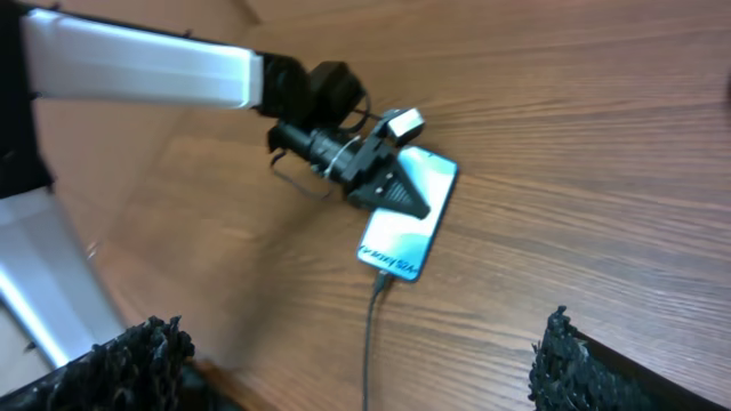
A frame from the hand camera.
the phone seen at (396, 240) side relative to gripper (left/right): Right
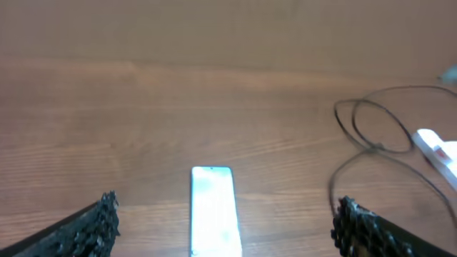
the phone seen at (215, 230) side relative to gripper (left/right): Left
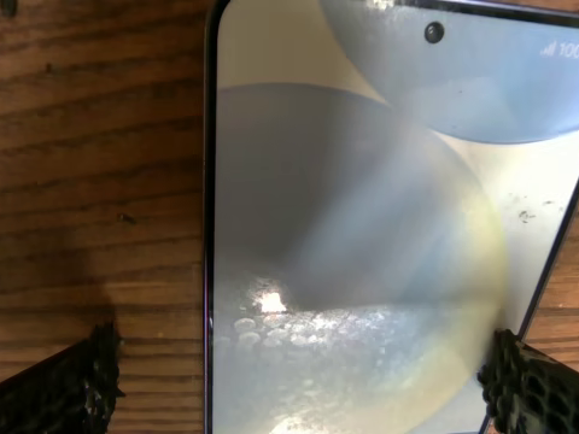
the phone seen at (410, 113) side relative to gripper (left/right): Right
